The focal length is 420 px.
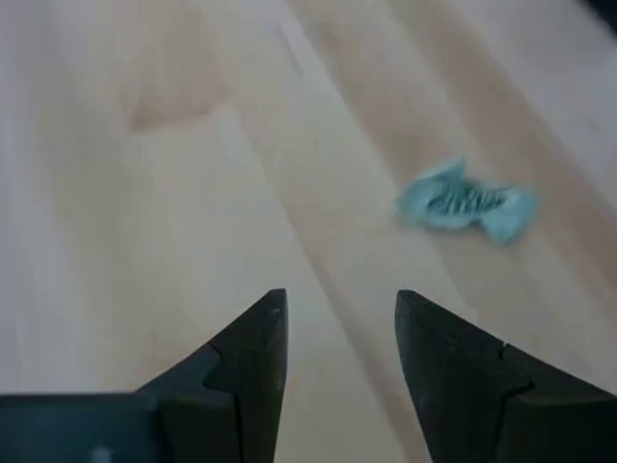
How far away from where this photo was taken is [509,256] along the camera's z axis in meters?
0.16

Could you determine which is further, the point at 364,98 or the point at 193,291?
the point at 364,98

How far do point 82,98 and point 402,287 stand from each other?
0.510 ft

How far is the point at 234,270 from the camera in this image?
156 mm

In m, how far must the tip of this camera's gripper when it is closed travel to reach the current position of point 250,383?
0.05

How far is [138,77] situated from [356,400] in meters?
0.16

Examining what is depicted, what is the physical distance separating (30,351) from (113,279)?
0.04m

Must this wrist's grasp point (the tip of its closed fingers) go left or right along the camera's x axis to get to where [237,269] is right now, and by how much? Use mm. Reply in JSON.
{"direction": "left", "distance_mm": 36}

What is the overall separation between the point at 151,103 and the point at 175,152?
2.7 cm

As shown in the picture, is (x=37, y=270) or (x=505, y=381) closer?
(x=505, y=381)

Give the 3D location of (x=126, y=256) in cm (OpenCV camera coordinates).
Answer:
(-6.8, 0.9, 15.5)

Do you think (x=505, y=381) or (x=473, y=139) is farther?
(x=473, y=139)

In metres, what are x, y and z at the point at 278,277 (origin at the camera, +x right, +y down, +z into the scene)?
(-0.011, 0.017, 0.156)

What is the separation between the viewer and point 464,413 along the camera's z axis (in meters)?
0.07

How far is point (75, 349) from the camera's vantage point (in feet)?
0.47

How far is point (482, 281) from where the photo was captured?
0.16m

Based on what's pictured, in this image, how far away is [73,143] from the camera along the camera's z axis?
170 mm

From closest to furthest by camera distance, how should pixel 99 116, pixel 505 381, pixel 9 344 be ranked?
pixel 505 381
pixel 9 344
pixel 99 116

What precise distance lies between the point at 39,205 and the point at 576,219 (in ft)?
0.71

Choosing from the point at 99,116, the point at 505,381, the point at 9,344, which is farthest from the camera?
the point at 99,116

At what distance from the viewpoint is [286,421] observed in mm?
140

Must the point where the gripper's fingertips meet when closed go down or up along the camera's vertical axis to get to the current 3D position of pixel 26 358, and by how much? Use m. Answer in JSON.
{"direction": "down", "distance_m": 0.024}

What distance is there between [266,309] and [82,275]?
95 millimetres

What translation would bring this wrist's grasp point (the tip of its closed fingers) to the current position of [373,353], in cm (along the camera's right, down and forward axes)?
(1.4, 2.3, 4.0)

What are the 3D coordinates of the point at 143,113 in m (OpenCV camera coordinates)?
(-0.070, -0.050, 0.177)

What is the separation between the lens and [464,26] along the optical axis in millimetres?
203

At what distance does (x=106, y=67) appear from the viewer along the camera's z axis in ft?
0.60
